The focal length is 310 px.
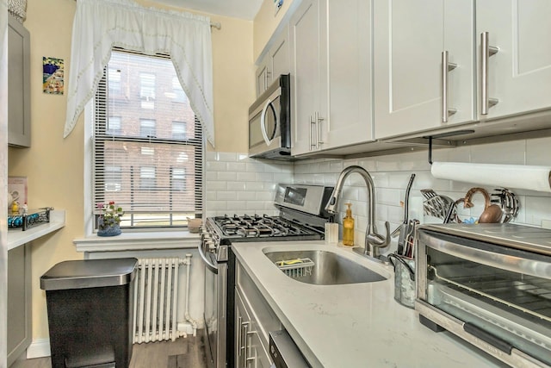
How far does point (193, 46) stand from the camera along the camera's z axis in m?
2.52

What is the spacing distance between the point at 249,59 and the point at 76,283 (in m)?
2.17

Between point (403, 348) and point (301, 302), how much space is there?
0.31 metres

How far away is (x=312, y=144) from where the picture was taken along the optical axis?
5.04ft

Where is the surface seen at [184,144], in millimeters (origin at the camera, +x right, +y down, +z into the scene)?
(-791, -345, 2676)

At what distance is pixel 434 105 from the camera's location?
0.81 meters

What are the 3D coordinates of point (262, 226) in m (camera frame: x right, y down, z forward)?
(-0.09, 0.28, 2.07)

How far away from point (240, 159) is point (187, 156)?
47 cm

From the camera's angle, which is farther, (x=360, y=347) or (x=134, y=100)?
(x=134, y=100)

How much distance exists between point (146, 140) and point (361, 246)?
6.32 ft

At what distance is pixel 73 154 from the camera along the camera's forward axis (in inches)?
91.9

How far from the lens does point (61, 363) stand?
185 cm

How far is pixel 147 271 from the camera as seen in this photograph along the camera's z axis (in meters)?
2.44

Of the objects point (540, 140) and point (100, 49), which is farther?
point (100, 49)

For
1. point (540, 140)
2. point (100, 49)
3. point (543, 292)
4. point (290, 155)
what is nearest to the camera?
point (543, 292)

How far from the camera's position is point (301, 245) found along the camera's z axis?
1662 millimetres

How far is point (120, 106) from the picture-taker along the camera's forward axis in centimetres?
252

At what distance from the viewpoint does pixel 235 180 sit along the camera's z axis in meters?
2.66

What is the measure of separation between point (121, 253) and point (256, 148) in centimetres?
135

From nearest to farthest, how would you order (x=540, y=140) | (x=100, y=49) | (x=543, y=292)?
1. (x=543, y=292)
2. (x=540, y=140)
3. (x=100, y=49)

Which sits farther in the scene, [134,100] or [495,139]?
[134,100]

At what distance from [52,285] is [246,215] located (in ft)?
4.42

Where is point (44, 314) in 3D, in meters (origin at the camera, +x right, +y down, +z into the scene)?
(-1.72, 0.97, 2.28)
